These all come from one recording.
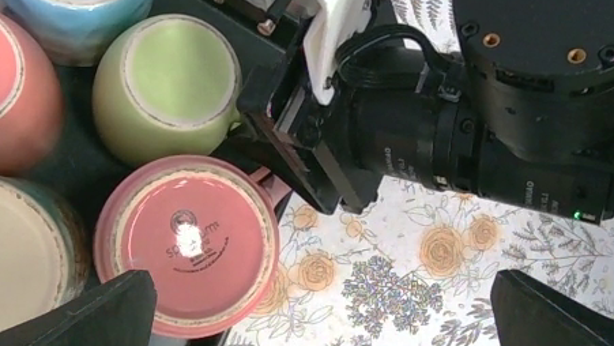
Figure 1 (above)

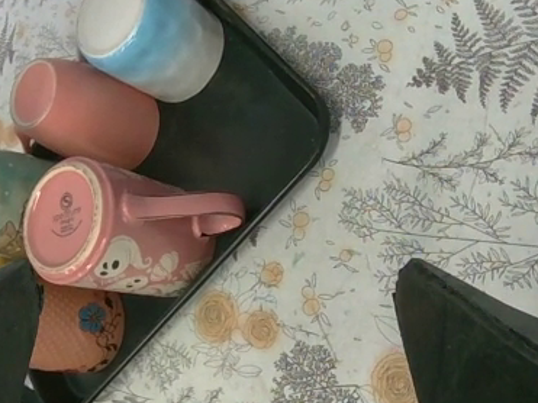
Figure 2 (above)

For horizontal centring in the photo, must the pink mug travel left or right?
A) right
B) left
A
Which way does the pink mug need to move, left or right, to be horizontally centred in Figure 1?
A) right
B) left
A
